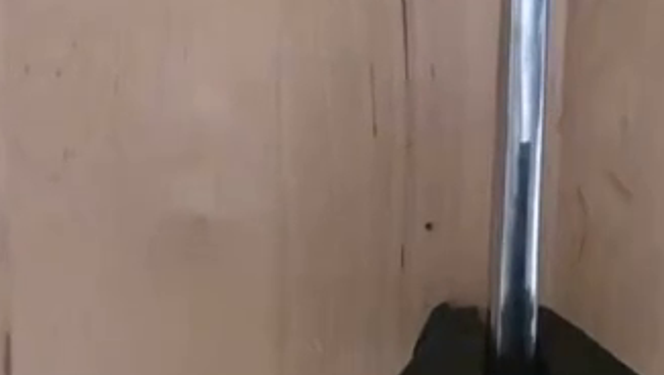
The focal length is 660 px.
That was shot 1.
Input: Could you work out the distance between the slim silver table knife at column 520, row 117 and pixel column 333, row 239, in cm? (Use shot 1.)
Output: 3.0
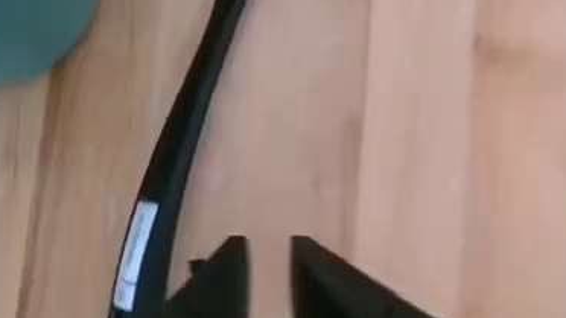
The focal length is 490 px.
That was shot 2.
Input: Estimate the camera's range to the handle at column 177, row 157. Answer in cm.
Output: 19.3
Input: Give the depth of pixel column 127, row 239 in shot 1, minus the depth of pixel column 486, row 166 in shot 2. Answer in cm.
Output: -12.7
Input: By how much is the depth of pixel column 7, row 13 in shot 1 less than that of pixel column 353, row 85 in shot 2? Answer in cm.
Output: 12.4
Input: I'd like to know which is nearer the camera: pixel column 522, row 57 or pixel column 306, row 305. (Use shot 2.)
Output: pixel column 306, row 305
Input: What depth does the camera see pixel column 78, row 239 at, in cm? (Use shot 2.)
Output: 19.8
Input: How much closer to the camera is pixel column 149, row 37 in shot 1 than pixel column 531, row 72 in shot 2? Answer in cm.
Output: 13.7
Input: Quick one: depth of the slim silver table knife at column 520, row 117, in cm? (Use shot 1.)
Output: 8.4
